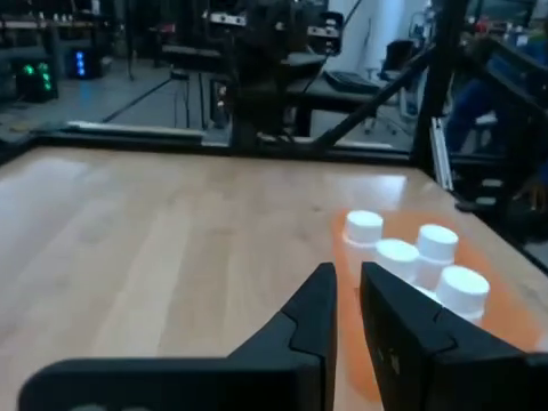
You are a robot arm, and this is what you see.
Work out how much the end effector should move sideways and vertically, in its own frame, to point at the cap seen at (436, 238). It's 10 cm right and 8 cm down.
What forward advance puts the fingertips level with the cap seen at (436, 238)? The cap seen at (436, 238) is 21 cm ahead.
